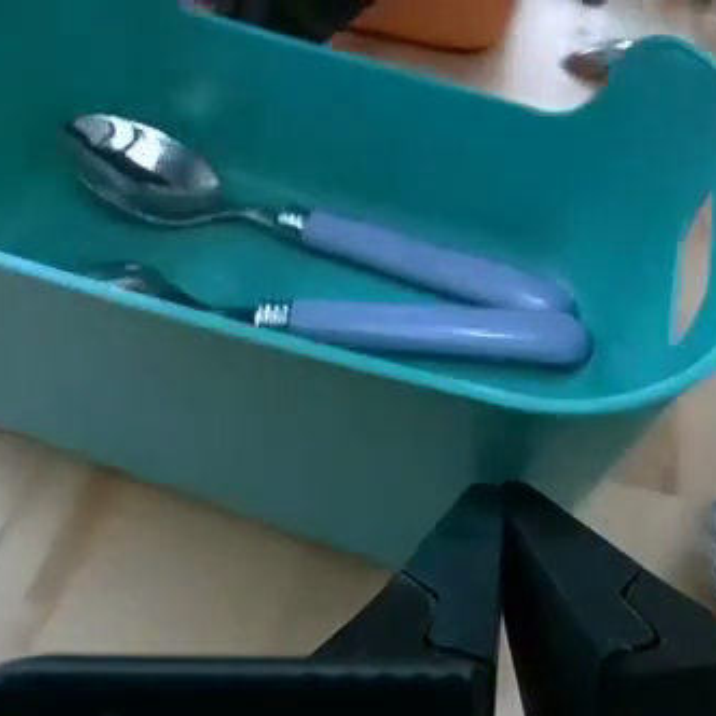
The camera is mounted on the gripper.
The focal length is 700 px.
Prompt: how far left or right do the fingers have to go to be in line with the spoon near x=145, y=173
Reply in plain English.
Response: Estimate: 99 millimeters to the left.

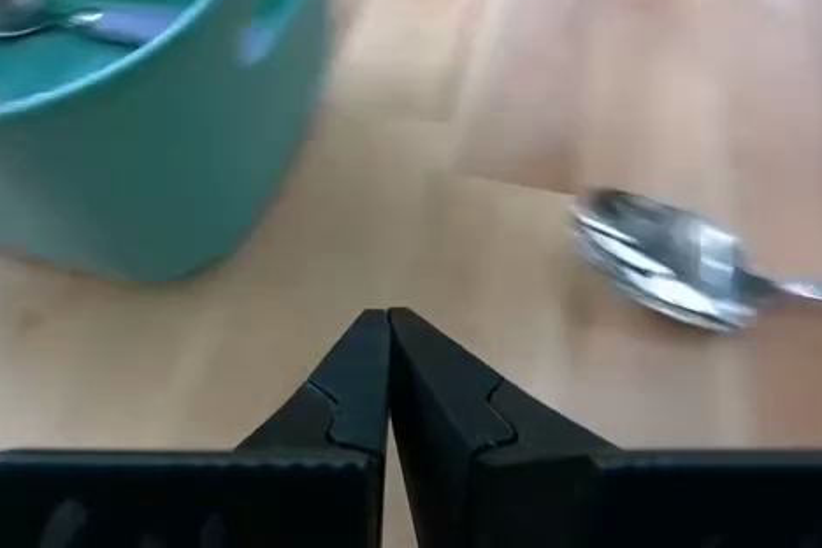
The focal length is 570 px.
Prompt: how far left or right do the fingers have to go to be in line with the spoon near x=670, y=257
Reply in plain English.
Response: Estimate: 76 millimeters to the right.

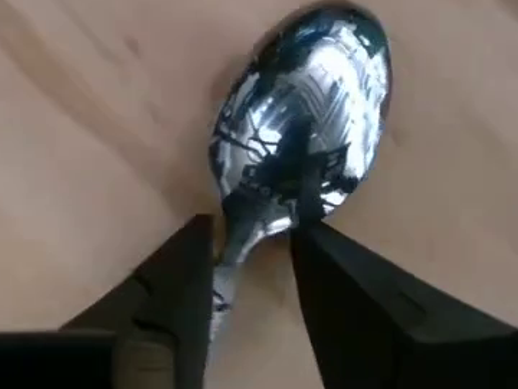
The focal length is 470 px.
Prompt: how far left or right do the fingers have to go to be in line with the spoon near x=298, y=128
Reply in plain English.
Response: Estimate: 5 millimeters to the right.

